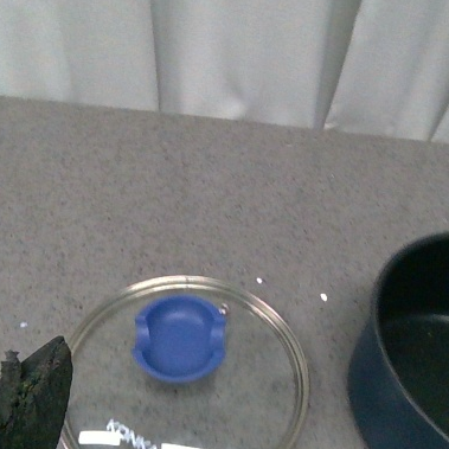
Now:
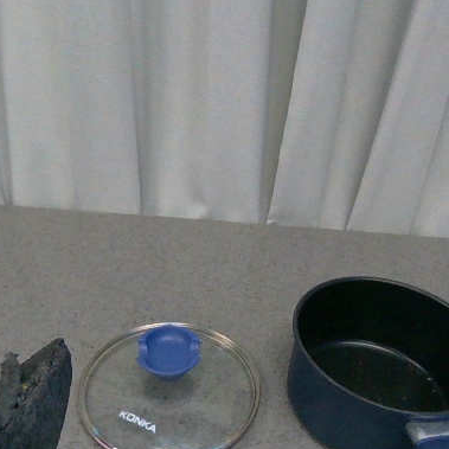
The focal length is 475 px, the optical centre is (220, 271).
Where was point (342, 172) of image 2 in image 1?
[439, 58]
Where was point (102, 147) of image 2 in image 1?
[104, 14]
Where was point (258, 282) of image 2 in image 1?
[311, 215]
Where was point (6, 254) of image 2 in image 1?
out of view
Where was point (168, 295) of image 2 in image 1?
[188, 231]
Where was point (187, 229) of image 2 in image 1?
[218, 134]
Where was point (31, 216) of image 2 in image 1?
[17, 110]
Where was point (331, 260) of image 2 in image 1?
[409, 185]
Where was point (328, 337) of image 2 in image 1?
[409, 309]
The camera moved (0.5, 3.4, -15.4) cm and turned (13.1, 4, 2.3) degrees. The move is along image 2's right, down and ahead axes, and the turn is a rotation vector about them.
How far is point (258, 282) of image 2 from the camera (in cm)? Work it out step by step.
Same point in image 1: (311, 215)
Lens distortion: small
Without the rotation = (311, 215) rotated by (-13.1, -4, -2.3) degrees = (277, 321)
Parallax in y = 321 − 282 = 39 px
Pixels from centre = 321 − 271 = 50 px
Depth = (focal length × move down − pixels from centre × move ahead) / parallax = (475 × 3.4 − 50 × (-15.4)) / 39 = (1615 − (-770)) / 39 = 2385 / 39 = 61.2 cm
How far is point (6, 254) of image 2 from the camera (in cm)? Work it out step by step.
Same point in image 1: out of view, so can't triangulate
Depth ≈ 62.7 cm
